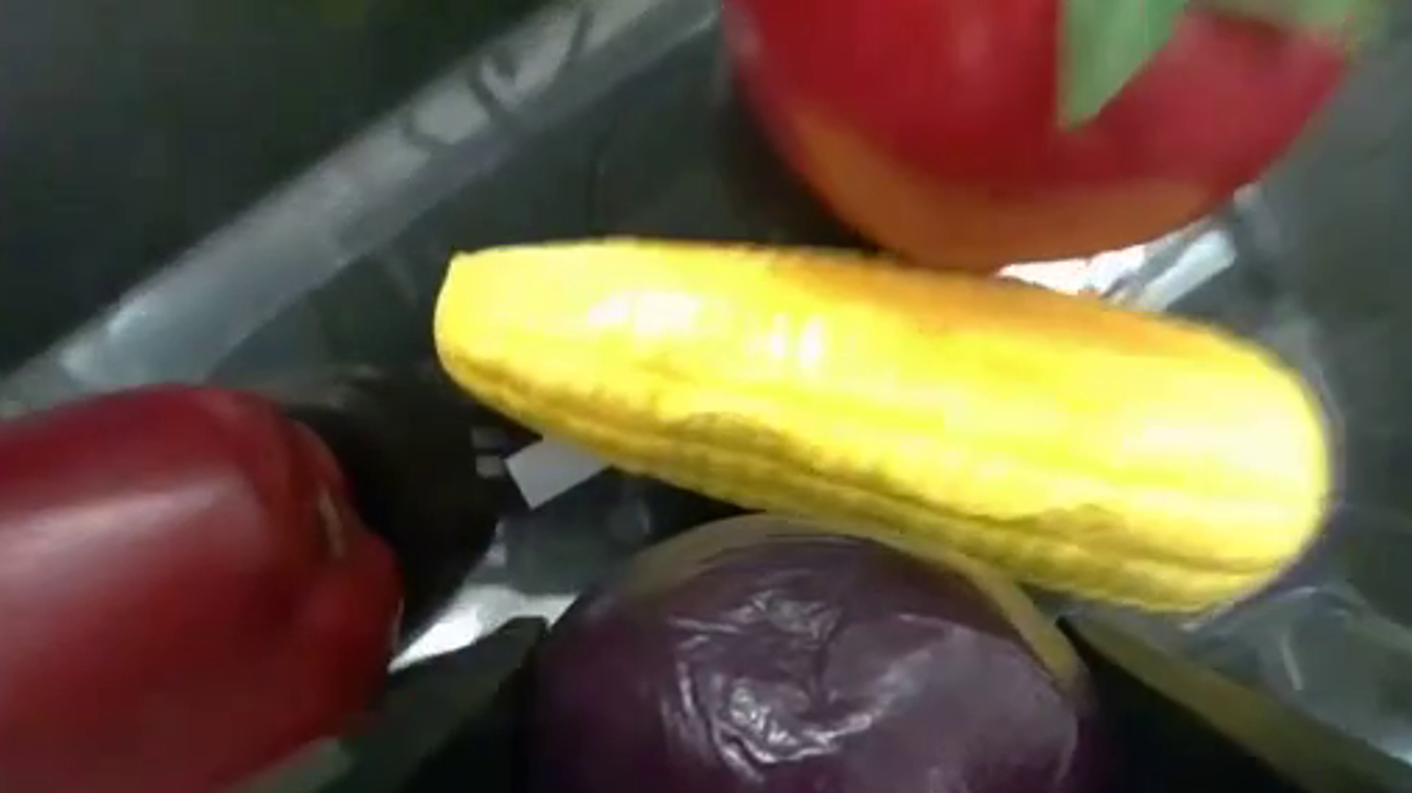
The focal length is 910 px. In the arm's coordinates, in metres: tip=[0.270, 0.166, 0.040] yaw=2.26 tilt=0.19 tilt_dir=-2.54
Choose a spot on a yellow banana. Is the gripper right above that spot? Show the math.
Yellow banana: at (903, 418)
Where the gripper would land: (810, 665)
Error right in the picture ≈ 0.011 m
Error up in the picture ≈ 0.030 m
Picture right, in the arm's axes = (cos(yaw), sin(yaw)) = (cos(2.26), sin(2.26)) = (-0.636, 0.772)
Picture up, in the arm's axes = (-sin(yaw), cos(yaw)) = (-0.772, -0.636)
Move = error right * picture right + error up * picture up = 0.011 * (-0.636, 0.772) + 0.030 * (-0.772, -0.636) = (-0.030, -0.011) m
Target = tip + move = (0.270, 0.166) + (-0.030, -0.011) = (0.240, 0.155) m
Distance to move = sqrt((-0.030)^2 + (-0.011)^2) = 0.032 m
Lined up (within 0.02 m)? 0.032 >= 0.02, so no
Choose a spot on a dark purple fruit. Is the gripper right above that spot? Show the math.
Dark purple fruit: at (806, 752)
Where the gripper would land: (810, 665)
Error right in the picture ≈ -0.004 m
Error up in the picture ≈ 0.005 m, ignoring height (the point only appears below the landing spot because of the viewpoint)
Picture right, in the arm's axes = (cos(yaw), sin(yaw)) = (cos(2.26), sin(2.26)) = (-0.636, 0.772)
Picture up, in the arm's axes = (-sin(yaw), cos(yaw)) = (-0.772, -0.636)
Move = error right * picture right + error up * picture up = -0.004 * (-0.636, 0.772) + 0.005 * (-0.772, -0.636) = (-0.001, -0.006) m
Target = tip + move = (0.270, 0.166) + (-0.001, -0.006) = (0.269, 0.160) m
Distance to move = sqrt((-0.001)^2 + (-0.006)^2) = 0.006 m
Lined up (within 0.02 m)? 0.006 < 0.02, so yes
